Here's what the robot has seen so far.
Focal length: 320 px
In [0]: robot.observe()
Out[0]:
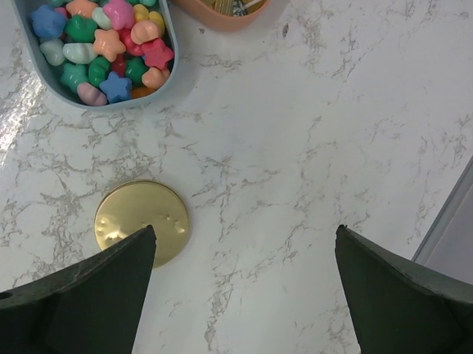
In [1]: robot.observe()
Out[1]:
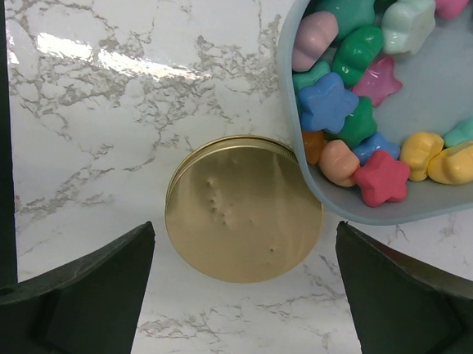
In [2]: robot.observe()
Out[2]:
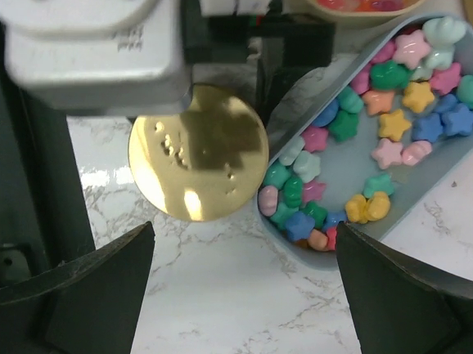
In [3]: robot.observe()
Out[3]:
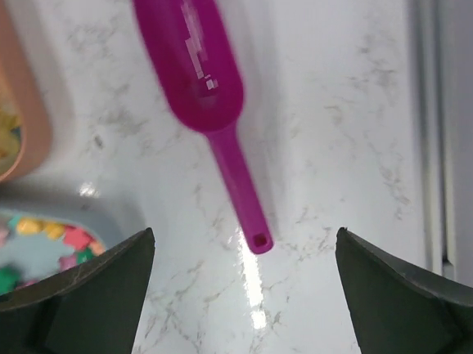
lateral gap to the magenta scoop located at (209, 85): Left: 28 mm
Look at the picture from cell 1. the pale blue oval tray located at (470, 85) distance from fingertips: 127 mm
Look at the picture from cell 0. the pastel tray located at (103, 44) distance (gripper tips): 196 mm
